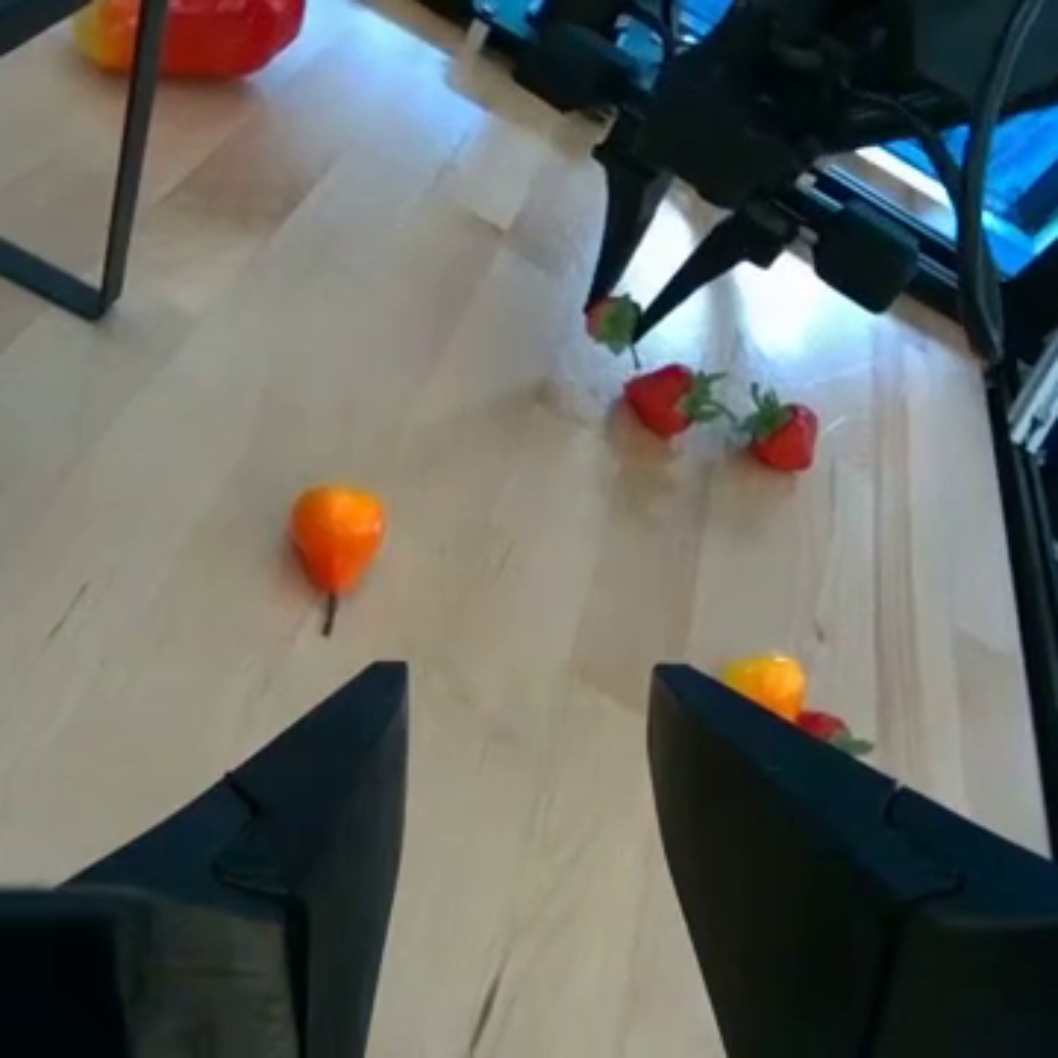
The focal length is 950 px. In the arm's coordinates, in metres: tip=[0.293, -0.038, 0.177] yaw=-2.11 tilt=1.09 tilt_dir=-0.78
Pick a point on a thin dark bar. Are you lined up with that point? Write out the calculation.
Thin dark bar: pixel (7, 265)
Spot straight below the gripper: (178, 1034)
Error right in the image ≈ -0.112 m
Error up in the image ≈ 0.253 m
Image right, in the arm's axes = (cos(yaw), sin(yaw)) = (cos(-2.11), sin(-2.11)) = (-0.513, -0.858)
Image up, in the arm's axes = (-sin(yaw), cos(yaw)) = (0.858, -0.513)
Move = error right × image right + error up × image up = -0.112 × (-0.513, -0.858) + 0.253 × (0.858, -0.513) = (0.275, -0.034) m
New position = tip + move = (0.293, -0.038) + (0.275, -0.034) = (0.568, -0.072) m
Distance to move = √(0.275² + (-0.034)²) = 0.277 m
Lined up (within 0.02 m)? 0.277 ≥ 0.02, so no
